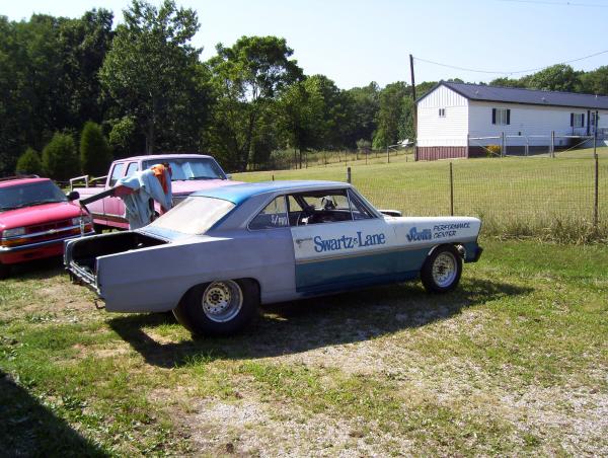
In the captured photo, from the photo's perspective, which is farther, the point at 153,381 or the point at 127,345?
the point at 127,345

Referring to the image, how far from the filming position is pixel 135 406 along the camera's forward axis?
428 cm

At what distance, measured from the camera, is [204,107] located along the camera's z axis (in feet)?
165

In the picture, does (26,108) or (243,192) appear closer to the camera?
(243,192)

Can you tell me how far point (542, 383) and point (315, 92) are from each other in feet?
199

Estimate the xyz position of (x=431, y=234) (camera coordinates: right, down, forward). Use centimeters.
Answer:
(153, 7, 719)

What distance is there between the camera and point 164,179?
8.59 m

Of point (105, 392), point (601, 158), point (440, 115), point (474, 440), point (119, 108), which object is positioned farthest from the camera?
point (119, 108)

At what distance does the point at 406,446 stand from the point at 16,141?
52383 mm

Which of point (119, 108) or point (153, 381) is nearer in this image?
point (153, 381)

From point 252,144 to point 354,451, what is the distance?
58.2 meters

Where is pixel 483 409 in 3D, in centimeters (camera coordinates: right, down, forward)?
(127, 128, 421)

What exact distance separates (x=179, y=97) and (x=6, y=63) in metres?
14.2

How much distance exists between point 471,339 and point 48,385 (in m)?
3.75

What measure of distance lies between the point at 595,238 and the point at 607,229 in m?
0.25

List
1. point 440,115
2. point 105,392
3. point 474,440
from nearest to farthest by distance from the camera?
point 474,440
point 105,392
point 440,115

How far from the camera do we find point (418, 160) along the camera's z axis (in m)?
42.8

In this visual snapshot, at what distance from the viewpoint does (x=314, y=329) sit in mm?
6176

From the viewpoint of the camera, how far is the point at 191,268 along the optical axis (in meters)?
5.60

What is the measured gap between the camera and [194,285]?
5.62 m

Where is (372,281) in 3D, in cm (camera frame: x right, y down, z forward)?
(78, 59, 677)

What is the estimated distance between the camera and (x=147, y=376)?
489 centimetres

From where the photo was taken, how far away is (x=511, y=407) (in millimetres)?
4250
